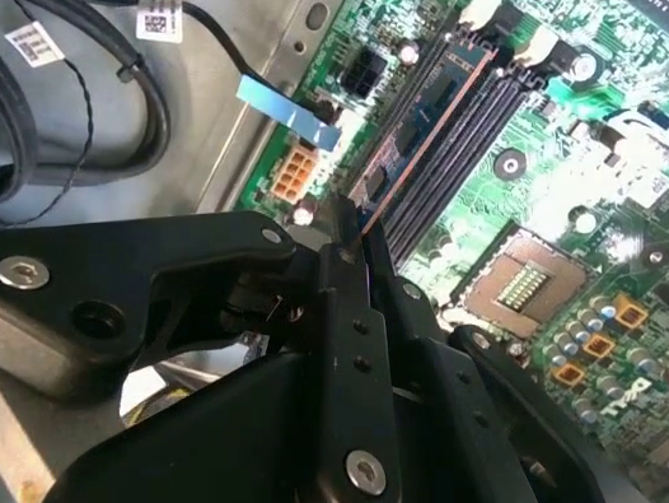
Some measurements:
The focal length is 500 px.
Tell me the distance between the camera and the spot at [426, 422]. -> 8.5 cm
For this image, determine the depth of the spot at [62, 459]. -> 6.0 cm
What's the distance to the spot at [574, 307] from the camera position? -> 21.1 cm
